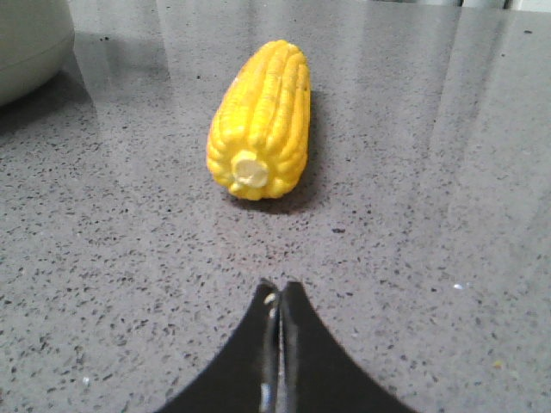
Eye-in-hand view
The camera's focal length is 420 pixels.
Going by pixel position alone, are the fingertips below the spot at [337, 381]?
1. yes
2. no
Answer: 2. no
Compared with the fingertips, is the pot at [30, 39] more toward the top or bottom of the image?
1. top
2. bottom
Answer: 1. top
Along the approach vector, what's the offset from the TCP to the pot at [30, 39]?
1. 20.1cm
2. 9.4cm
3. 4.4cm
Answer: 1. 20.1cm
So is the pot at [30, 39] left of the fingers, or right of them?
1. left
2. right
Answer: 1. left
